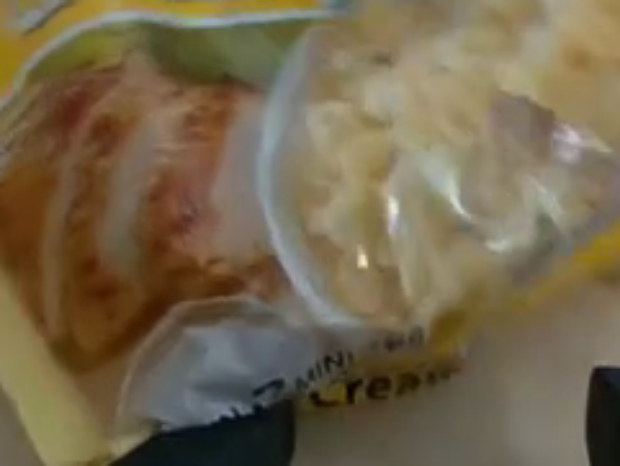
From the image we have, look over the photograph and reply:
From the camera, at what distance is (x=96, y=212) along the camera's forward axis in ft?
0.322

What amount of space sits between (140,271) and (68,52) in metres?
0.030

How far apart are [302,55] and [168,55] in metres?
0.017

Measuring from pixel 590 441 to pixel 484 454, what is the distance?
14 millimetres

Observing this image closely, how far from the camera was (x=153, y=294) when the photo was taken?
95 millimetres

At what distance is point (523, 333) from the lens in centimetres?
12.1

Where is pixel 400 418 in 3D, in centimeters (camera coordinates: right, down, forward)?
(1.2, 2.5, 11.1)

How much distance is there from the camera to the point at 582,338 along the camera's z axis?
12.1cm

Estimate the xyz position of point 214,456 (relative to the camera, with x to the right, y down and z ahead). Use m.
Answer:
(-0.009, 0.021, 0.078)

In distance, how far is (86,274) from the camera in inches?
3.84

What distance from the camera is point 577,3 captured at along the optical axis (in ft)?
0.380

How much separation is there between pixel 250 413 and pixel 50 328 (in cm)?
2.7

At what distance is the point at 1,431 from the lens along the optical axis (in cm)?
10.3

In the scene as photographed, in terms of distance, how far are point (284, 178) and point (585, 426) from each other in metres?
0.053

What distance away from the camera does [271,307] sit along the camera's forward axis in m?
0.092

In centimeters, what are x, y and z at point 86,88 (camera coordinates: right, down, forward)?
(-2.7, -1.7, 10.2)

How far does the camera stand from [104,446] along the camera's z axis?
0.095 metres
